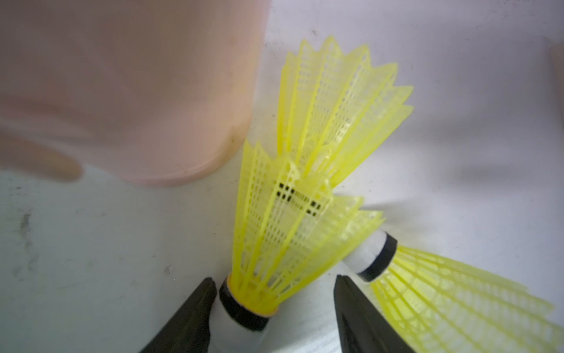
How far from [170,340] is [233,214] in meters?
0.053

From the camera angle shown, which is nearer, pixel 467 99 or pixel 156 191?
pixel 156 191

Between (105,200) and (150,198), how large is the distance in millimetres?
19

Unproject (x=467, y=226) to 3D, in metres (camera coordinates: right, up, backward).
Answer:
(0.128, -0.033, -0.133)

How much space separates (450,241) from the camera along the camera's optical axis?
12.8 cm

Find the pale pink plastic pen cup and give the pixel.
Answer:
[137, 91]

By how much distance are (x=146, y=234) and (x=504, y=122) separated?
0.878 feet

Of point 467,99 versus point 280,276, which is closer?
point 280,276

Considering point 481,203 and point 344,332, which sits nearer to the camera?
point 344,332

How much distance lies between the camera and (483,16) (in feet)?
0.608

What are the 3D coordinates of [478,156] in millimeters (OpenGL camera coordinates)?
(150, 12, -148)

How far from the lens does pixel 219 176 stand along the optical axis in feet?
0.351

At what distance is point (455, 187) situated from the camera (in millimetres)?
137

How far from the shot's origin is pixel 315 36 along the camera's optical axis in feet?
0.439

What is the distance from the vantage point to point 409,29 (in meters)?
0.157

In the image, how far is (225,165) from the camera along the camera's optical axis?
0.109 metres

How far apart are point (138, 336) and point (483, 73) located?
29.1 centimetres

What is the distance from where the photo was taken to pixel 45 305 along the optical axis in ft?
0.270
